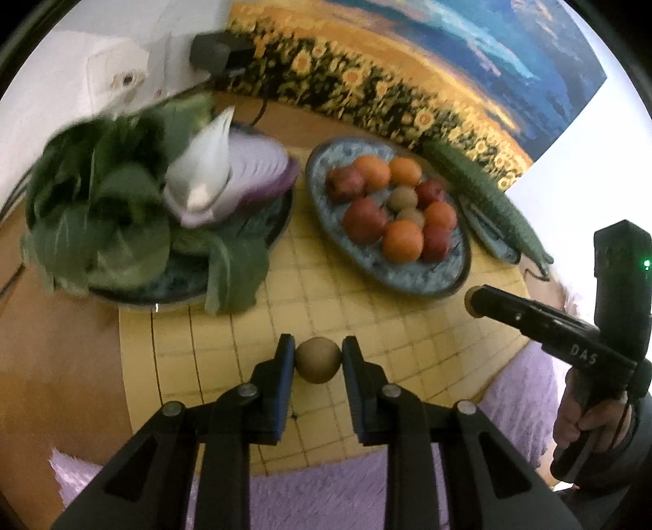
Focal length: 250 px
**Question:** Is the spot at (142,269) further back in the scene than the spot at (245,215)?
**Answer:** no

**Question:** The spot at (227,79) farther than the spot at (224,371) by? No need to be exact.
**Answer:** Close to 104 mm.

**Question:** Camera-to-spot at (365,67) range? No need to be exact.
**Answer:** Somewhere near 213 mm.

**Question:** Quick one: depth of the spot at (305,224)? No need to be exact.
**Answer:** It's 183 mm away.

